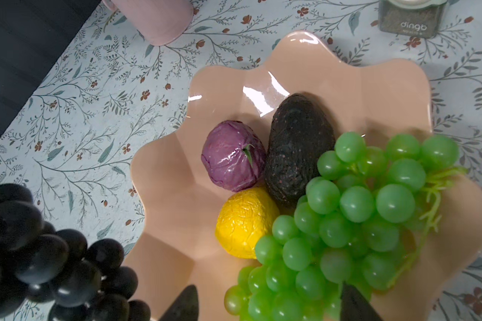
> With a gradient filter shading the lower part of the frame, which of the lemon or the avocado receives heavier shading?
the lemon
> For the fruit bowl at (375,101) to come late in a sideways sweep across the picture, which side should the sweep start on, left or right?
left
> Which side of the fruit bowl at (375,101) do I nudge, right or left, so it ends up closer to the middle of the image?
right
